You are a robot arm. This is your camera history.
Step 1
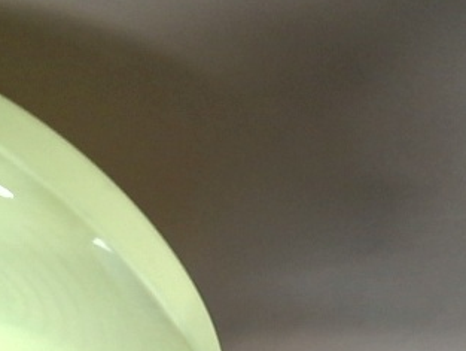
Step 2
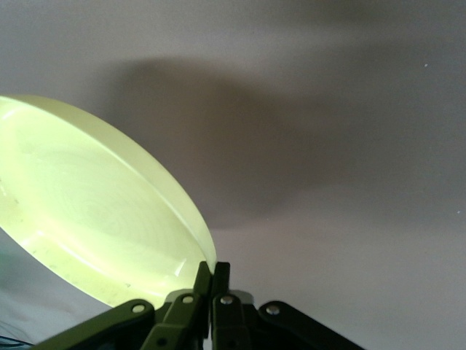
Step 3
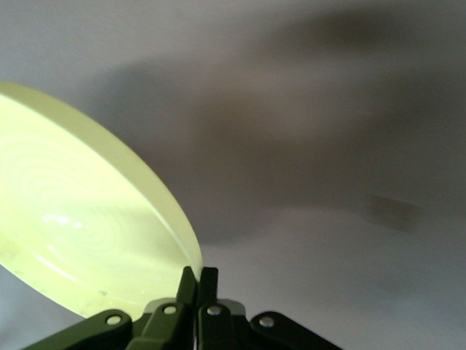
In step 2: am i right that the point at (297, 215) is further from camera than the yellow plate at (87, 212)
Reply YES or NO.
YES
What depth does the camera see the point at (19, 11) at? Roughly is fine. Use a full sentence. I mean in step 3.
Relative to the camera, the point at (19, 11) sits at a depth of 28 centimeters.
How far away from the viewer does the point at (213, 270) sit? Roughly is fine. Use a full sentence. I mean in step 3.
Along the camera's viewing axis, the point at (213, 270) is 16 centimeters out.
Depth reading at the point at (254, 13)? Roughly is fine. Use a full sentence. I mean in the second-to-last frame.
The camera sees the point at (254, 13) at a depth of 19 centimeters.
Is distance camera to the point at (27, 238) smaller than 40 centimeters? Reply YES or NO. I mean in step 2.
YES
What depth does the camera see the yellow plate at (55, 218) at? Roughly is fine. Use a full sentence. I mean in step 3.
In camera coordinates, the yellow plate at (55, 218) has a depth of 19 centimeters.
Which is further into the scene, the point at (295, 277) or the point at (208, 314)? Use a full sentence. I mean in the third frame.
For the point at (295, 277) versus the point at (208, 314), the deeper object is the point at (295, 277).
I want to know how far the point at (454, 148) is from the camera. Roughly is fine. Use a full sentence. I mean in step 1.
The point at (454, 148) has a depth from the camera of 17 centimeters.
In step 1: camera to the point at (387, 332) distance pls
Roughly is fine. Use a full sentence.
The distance between the lens and the point at (387, 332) is 23 centimeters.
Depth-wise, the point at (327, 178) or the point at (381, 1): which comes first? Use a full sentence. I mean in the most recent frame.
Comparing how far the point at (327, 178) and the point at (381, 1) are from the camera, the nearer is the point at (381, 1).
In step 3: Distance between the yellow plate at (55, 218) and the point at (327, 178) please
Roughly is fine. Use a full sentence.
As the crow flies, the yellow plate at (55, 218) to the point at (327, 178) is 18 centimeters.
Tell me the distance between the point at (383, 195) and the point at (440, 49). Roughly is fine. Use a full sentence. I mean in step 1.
Between the point at (383, 195) and the point at (440, 49), the distance is 5 centimeters.
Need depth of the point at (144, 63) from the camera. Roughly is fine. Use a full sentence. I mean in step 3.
Judging by eye, the point at (144, 63) is 25 centimeters from the camera.
